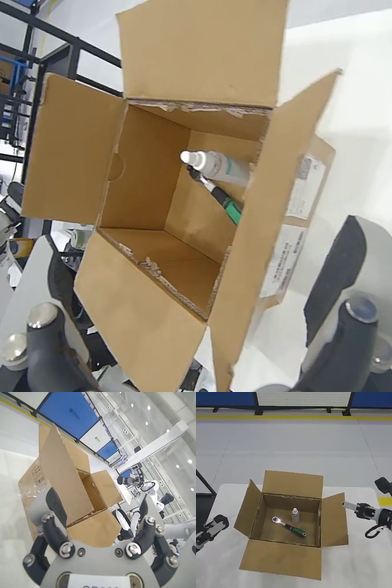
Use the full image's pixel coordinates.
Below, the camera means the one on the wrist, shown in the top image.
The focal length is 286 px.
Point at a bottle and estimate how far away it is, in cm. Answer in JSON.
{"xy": [216, 166], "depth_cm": 39.6}
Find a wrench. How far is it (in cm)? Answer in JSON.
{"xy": [225, 203], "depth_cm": 47.0}
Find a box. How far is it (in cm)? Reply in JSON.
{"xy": [145, 178], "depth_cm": 55.0}
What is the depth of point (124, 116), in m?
0.482
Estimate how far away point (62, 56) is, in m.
0.923
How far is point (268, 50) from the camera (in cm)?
25.3
